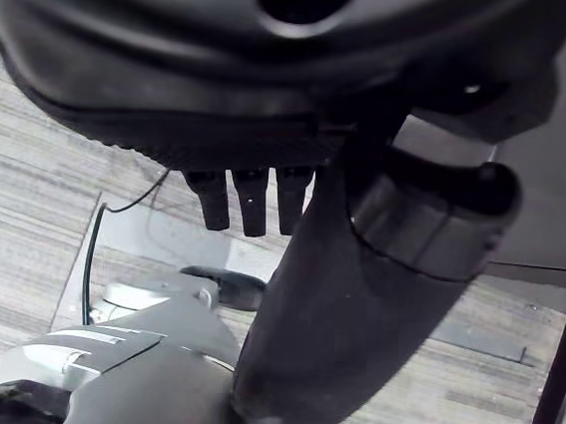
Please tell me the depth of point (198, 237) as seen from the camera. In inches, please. 25.3 inches
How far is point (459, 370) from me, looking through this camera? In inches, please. 27.4 inches
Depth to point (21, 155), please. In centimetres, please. 61.6 centimetres
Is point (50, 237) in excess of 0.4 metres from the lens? Yes
